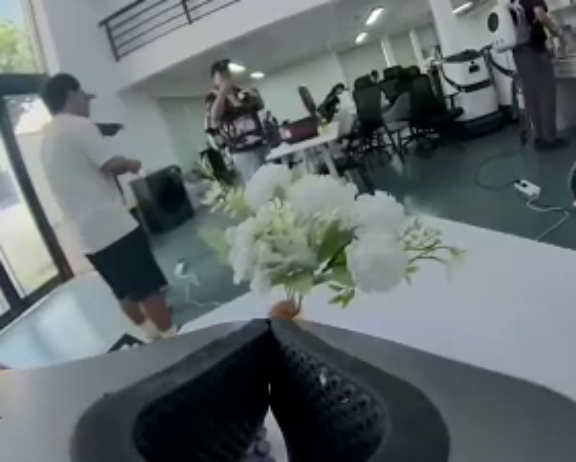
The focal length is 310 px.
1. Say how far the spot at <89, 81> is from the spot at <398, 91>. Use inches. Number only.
175.9
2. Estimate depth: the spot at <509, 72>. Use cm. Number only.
309.4
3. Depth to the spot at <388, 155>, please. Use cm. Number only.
403.6
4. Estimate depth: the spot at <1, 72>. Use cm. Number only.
261.4
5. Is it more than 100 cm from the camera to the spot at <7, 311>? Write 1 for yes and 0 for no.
1
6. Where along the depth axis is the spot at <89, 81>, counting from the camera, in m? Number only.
3.740
